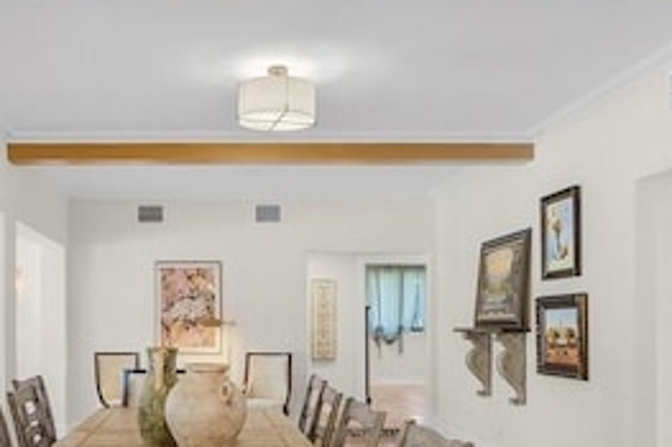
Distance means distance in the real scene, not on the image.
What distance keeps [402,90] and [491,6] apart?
1.21 m

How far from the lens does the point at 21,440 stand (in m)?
3.21

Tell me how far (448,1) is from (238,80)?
1.32m

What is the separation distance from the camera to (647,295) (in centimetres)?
472

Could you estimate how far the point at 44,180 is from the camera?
277 inches

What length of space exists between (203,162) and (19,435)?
9.93 feet

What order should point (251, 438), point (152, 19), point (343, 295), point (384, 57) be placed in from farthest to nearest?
point (343, 295)
point (384, 57)
point (152, 19)
point (251, 438)

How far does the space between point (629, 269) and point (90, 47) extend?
3094mm

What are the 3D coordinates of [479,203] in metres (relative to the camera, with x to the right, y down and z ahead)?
(1.17, -0.15, 7.25)

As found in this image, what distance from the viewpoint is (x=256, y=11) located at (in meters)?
3.58

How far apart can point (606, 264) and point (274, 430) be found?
8.77 feet

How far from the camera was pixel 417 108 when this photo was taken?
5.25 metres

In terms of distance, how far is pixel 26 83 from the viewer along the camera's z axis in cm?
441

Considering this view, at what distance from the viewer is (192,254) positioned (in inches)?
333

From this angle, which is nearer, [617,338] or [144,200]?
[617,338]

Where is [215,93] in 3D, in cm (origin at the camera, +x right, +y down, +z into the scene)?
(-70, -73, 468)

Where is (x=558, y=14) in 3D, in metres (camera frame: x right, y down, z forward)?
(0.93, -0.89, 3.83)

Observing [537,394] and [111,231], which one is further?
[111,231]

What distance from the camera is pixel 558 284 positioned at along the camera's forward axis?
5.68 metres

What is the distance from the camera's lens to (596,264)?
517 cm

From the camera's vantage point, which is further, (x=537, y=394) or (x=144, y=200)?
(x=144, y=200)

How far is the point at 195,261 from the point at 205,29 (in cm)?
497

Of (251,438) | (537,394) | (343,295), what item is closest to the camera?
(251,438)
